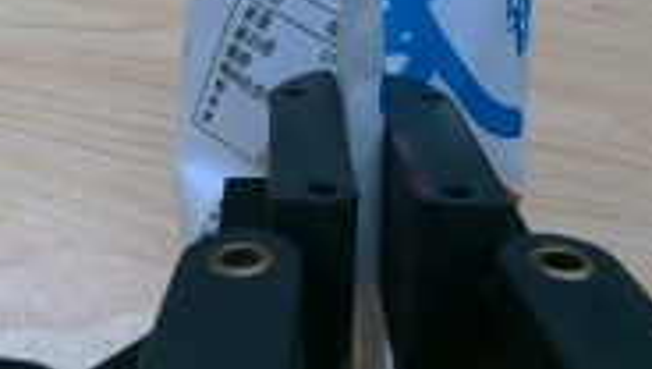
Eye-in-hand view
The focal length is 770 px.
In terms of depth, which comes first from the camera: point x=118, y=260 or point x=568, y=40?
=> Point x=118, y=260
In terms of depth, which comes first from the camera: point x=132, y=335 or point x=334, y=253?
=> Point x=334, y=253
In terms of depth, which comes first from the camera: point x=69, y=47 or point x=324, y=250?
=> Point x=324, y=250
i need the depth for point x=536, y=335
=> About 6.4 cm
dist point x=118, y=260 to point x=132, y=335?
=> About 2.2 cm
